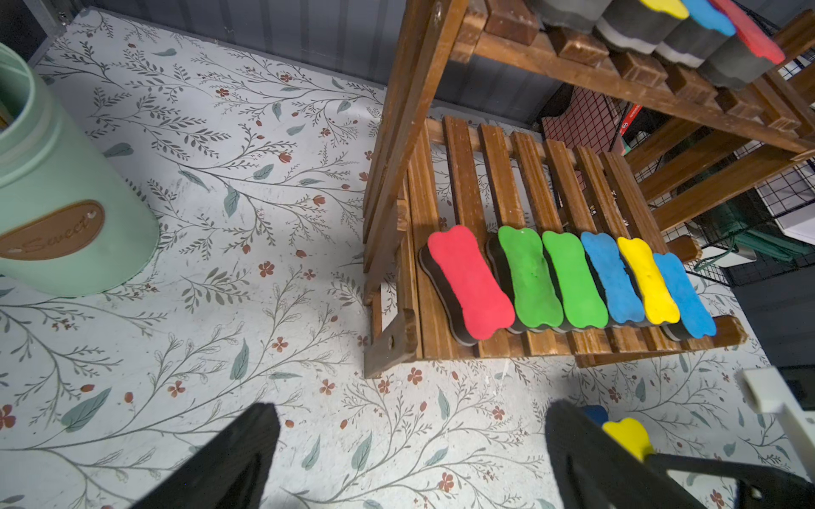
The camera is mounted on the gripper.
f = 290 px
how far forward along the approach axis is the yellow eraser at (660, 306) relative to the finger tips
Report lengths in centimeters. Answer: 11.8 centimetres
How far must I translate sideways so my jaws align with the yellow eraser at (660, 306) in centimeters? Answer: 19.7 centimetres right
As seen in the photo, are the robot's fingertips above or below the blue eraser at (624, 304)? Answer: below
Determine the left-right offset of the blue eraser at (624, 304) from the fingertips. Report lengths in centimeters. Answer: 16.1 centimetres right
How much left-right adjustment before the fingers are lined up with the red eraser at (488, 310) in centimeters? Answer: 4.9 centimetres right
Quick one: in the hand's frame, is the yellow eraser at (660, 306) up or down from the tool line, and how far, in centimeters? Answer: 4.6 centimetres down
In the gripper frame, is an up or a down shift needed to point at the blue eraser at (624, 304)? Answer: down
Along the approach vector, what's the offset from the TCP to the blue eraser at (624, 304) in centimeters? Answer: 11.0 centimetres
